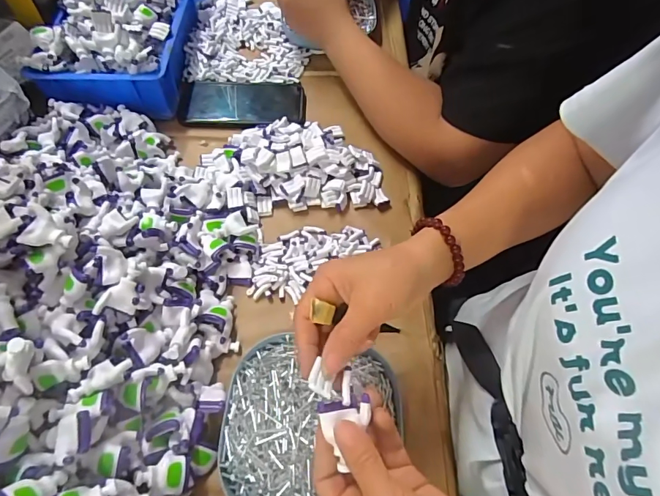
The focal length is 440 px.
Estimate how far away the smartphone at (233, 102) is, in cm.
58.5
